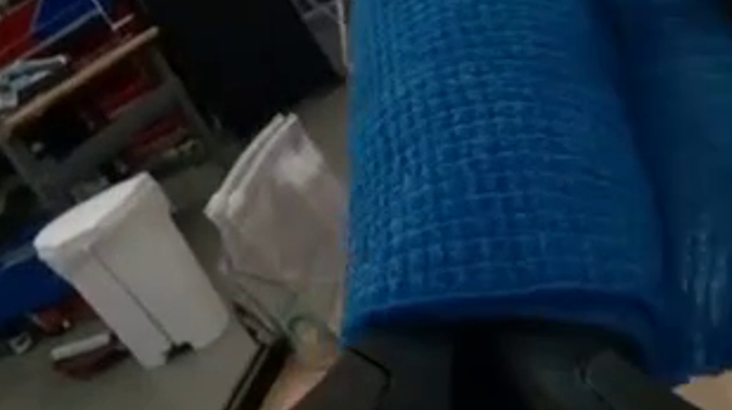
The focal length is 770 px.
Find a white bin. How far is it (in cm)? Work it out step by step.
Pixel: (112, 242)
Edge pixels: (87, 199), (169, 347)
Span in the image = √((169 − 87)² + (347 − 199)²) = 169 px
Actual span ≈ 59.3 cm
Distance from the camera = focal length × actual span ÷ span in the image = 770 × 59.3 ÷ 169 = 270.2 cm
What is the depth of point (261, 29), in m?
4.669
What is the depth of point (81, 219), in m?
2.595
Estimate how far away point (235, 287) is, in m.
0.580
